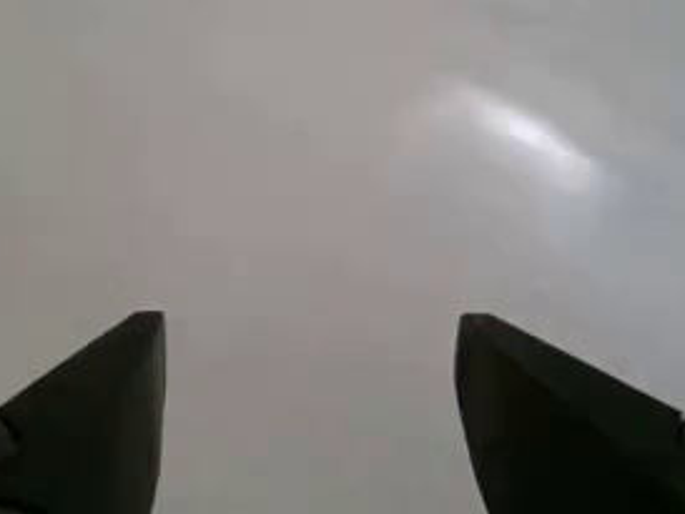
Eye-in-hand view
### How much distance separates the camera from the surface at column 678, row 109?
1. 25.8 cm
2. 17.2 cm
1.

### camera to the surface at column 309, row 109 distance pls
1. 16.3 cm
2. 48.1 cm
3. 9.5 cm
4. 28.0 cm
4.

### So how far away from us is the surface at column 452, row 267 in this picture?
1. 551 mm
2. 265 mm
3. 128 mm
2.

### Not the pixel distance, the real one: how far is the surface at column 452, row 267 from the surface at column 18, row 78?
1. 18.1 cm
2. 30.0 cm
1.

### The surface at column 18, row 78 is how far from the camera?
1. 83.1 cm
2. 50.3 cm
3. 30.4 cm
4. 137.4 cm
3.

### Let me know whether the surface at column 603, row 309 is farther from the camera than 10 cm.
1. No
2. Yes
2.

